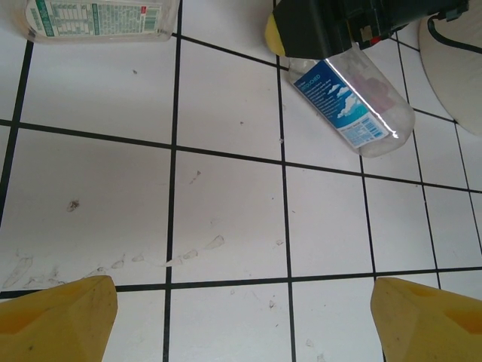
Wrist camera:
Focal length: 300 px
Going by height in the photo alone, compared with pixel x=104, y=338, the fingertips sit higher.
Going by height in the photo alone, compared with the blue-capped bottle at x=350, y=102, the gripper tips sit lower.
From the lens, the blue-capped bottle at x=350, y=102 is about 0.268 m away.
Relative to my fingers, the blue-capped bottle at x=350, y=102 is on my right.
